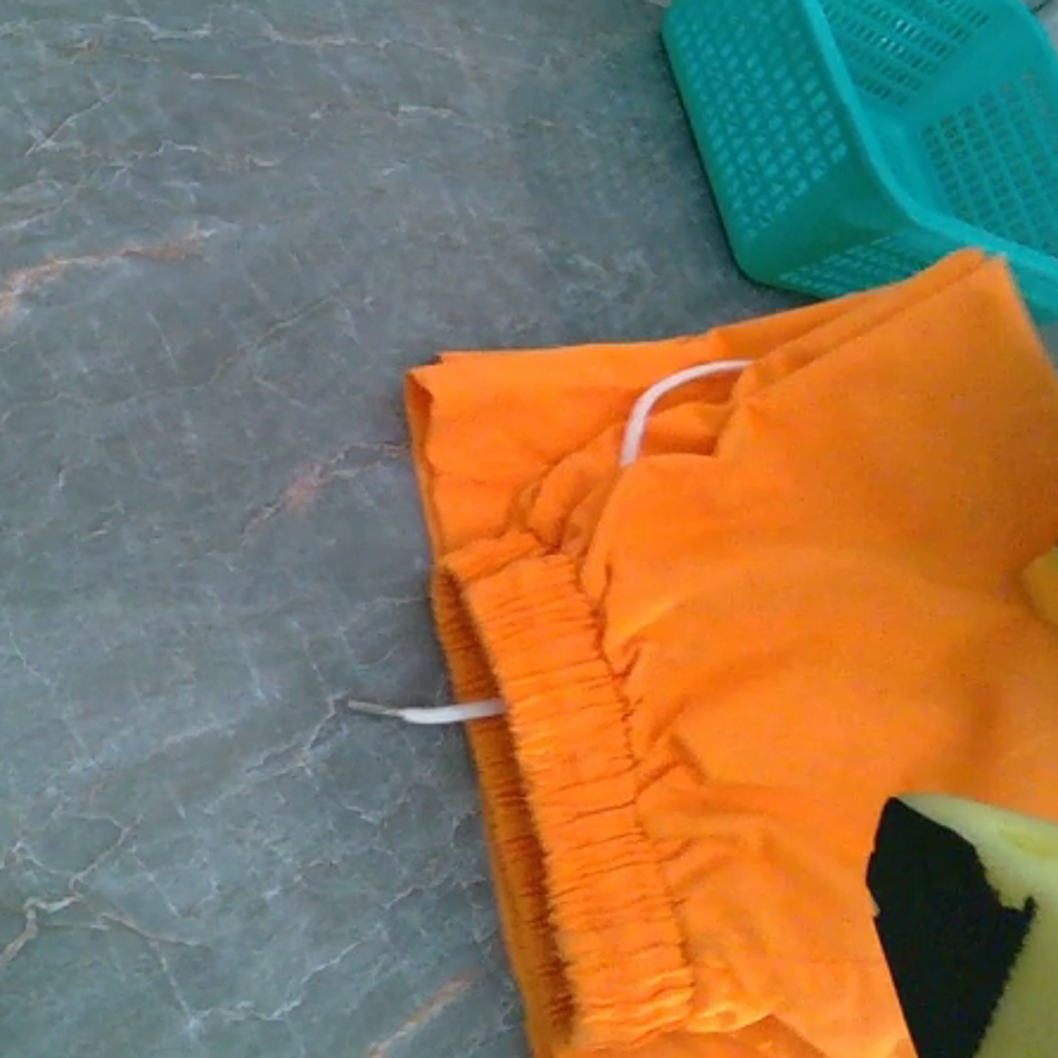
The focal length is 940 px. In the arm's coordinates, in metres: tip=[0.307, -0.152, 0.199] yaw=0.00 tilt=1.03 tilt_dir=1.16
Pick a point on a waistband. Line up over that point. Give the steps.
Waistband: at (584, 831)
Going straight down, the gripper lands at: (8, 905)
Gap right in the image ≈ 0.158 m
Gap up in the image ≈ 0.023 m
Image right, in the arm's axes = (cos(yaw), sin(yaw)) = (cos(0.00), sin(0.00)) = (1.000, 0.000)
Image up, in the arm's axes = (-sin(yaw), cos(yaw)) = (0.000, 1.000)
Move = gap right · image right + gap up · image up = 0.158 · (1.000, 0.000) + 0.023 · (0.000, 1.000) = (0.158, 0.023) m
Target = tip + move = (0.307, -0.152) + (0.158, 0.023) = (0.465, -0.129) m
Length of the move = √(0.158² + 0.023²) = 0.160 m
Already lined up (within 0.02 m)? 0.160 ≥ 0.02, so no
